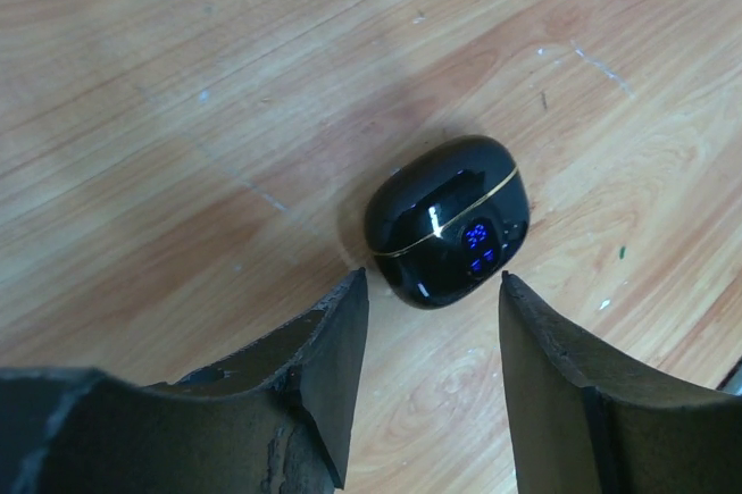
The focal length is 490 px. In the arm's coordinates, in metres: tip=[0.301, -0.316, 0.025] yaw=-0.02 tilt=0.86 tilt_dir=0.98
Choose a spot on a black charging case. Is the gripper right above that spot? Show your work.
Black charging case: pixel (448, 210)
Spot straight below the gripper: (433, 283)
Gap right in the picture ~ 0.000 m
Gap up in the picture ~ 0.023 m
Picture right, in the arm's axes = (cos(yaw), sin(yaw)) = (cos(-0.02), sin(-0.02)) = (1.000, -0.020)
Picture up, in the arm's axes = (-sin(yaw), cos(yaw)) = (0.020, 1.000)
Move = gap right * picture right + gap up * picture up = 0.000 * (1.000, -0.020) + 0.023 * (0.020, 1.000) = (0.000, 0.023) m
Goal = tip + move = (0.301, -0.316) + (0.000, 0.023) = (0.301, -0.293) m
Length of the move = sqrt(0.000**2 + 0.023**2) = 0.023 m
Lined up (within 0.02 m)? 0.023 >= 0.02, so no
